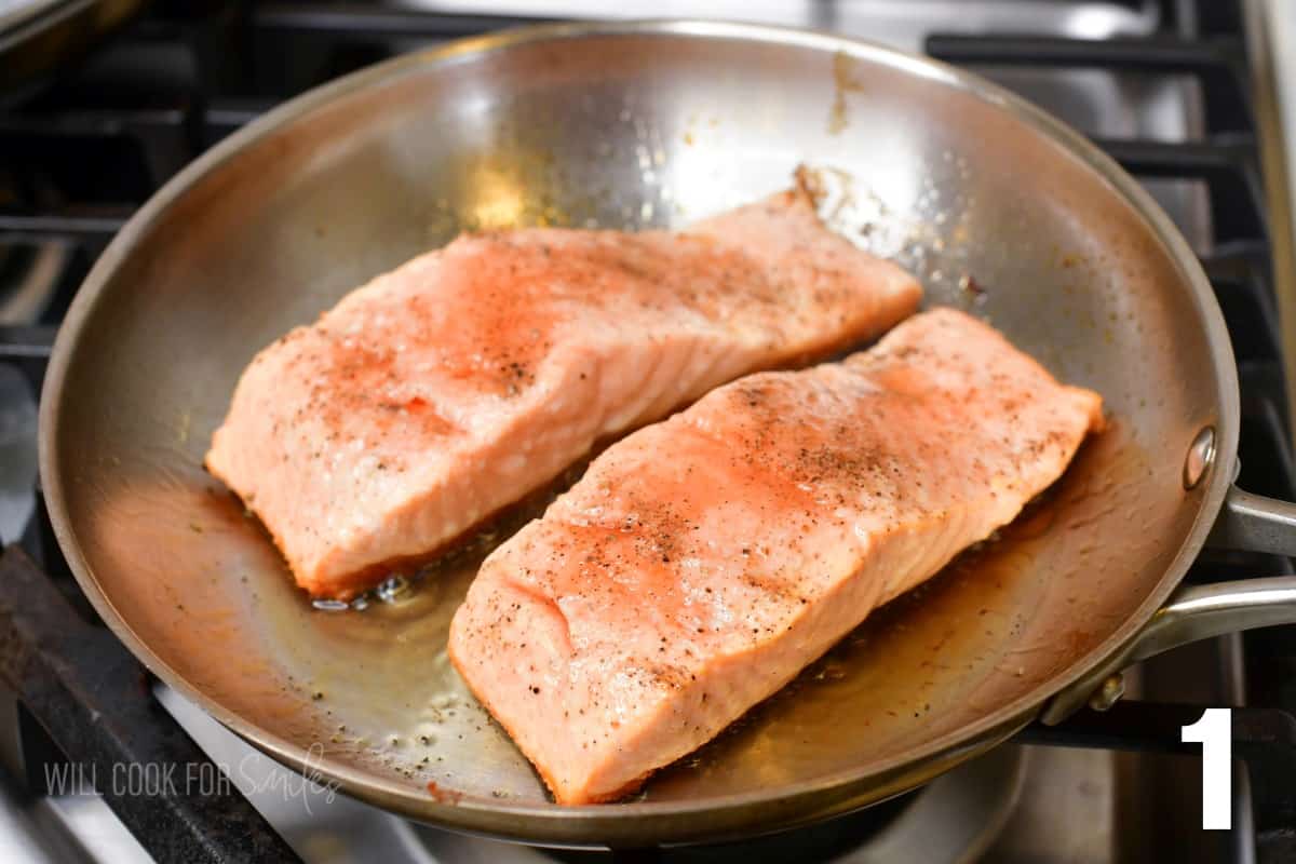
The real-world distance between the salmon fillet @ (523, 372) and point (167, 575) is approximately 95 mm.
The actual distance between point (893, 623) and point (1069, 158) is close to 143 mm.
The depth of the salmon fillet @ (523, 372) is 490 mm.
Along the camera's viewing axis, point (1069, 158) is 535 mm out.
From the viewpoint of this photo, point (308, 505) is 478 mm away.
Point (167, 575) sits 467 mm from the camera.
